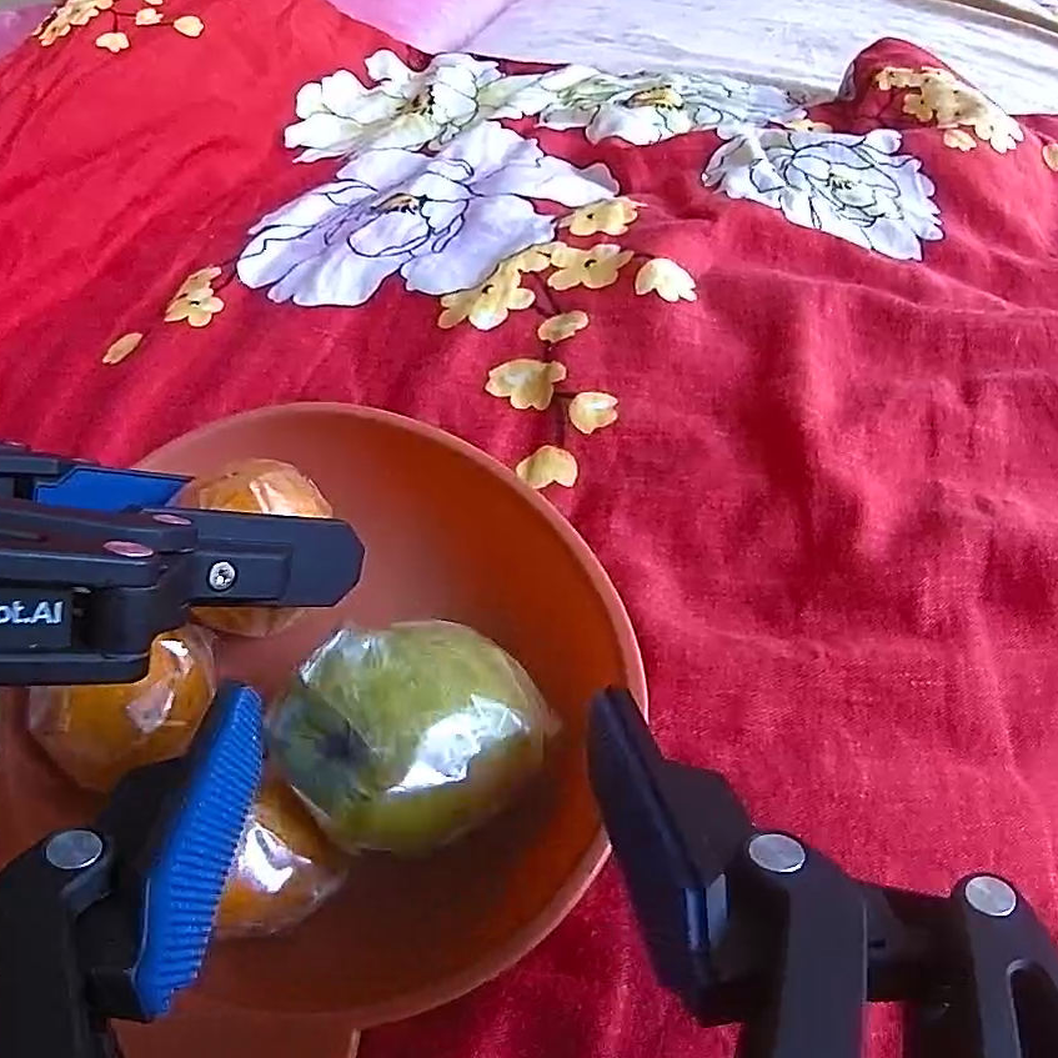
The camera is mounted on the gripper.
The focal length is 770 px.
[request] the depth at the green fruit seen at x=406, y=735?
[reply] 11.9 cm
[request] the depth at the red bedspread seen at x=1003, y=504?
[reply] 14.4 cm
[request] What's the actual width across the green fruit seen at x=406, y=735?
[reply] 4.3 cm
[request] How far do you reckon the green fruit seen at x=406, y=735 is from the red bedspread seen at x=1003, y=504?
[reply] 14.8 cm
